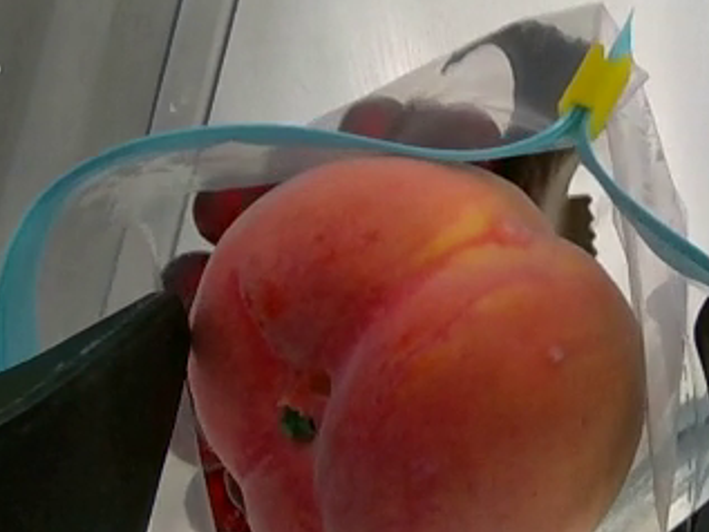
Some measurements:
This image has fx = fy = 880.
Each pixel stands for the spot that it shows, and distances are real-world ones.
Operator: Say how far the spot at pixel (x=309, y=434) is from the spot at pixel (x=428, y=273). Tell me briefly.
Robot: About 1.2 in.
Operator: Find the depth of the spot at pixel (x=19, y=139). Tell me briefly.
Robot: 13.2 in or so.
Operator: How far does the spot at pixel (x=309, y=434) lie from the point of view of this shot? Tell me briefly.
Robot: 5.3 in or so.
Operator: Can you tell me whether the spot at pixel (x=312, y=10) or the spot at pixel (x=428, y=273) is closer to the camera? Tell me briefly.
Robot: Going with the spot at pixel (x=428, y=273).
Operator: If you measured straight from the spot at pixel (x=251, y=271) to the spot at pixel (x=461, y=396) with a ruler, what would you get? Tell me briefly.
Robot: Approximately 1.5 in.
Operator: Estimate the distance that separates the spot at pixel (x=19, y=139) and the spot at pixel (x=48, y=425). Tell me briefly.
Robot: Looks like 10.1 in.
